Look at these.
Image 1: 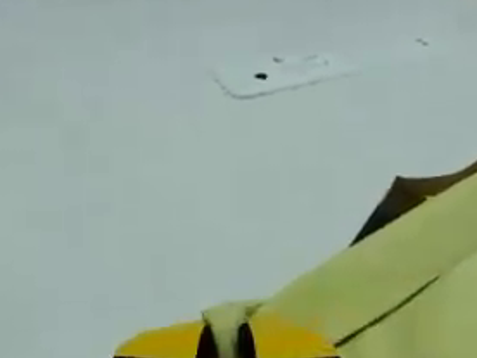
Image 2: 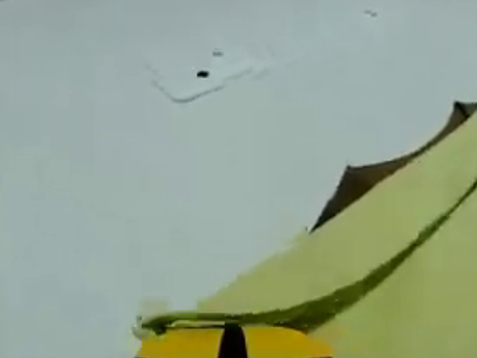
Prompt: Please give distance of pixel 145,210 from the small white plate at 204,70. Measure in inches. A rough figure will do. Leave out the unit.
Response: 6

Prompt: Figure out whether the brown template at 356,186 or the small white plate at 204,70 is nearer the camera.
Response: brown template

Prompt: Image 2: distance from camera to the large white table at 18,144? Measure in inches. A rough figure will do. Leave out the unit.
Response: 9

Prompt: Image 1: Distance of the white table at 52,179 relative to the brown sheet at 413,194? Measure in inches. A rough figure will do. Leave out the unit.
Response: 8

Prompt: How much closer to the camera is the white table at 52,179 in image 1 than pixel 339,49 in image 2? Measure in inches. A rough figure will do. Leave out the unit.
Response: 4

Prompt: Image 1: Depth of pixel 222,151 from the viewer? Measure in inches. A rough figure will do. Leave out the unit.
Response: 8

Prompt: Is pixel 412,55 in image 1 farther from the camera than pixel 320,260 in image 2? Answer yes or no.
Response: yes

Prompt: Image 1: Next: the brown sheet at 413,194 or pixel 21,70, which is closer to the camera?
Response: brown sheet at 413,194

